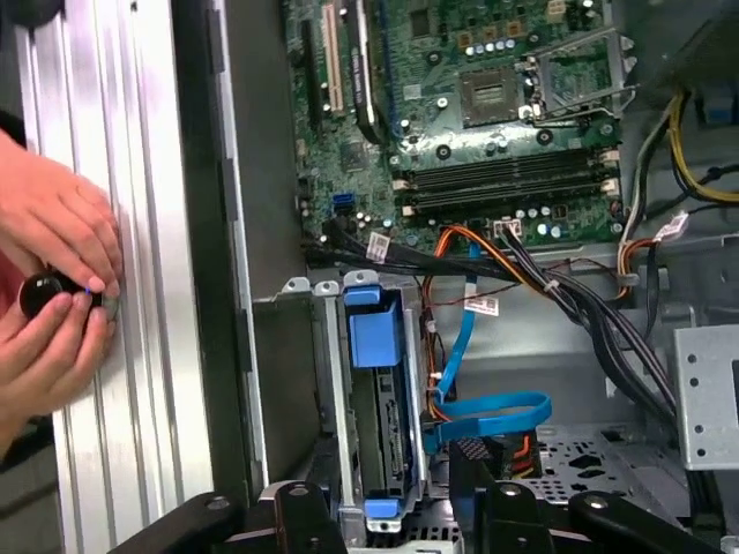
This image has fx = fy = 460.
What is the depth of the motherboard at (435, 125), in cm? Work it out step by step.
Physical size ≈ 24.9 cm
Opposite edges: (295, 125), (618, 125)
Size in pixels = 618 - 295 = 323 px
Depth = focal length · physical size / size in pixels = 460 · 24.9 / 323 = 35.5 cm
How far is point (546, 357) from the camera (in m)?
0.360
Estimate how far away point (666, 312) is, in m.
0.273
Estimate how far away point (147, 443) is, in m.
0.436
